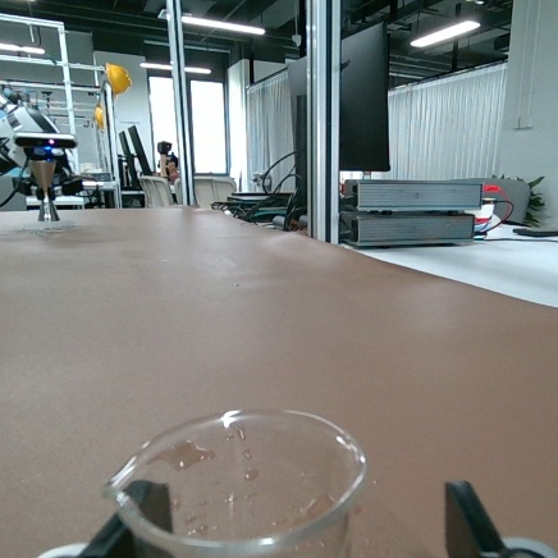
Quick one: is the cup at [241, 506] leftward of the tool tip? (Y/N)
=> Y
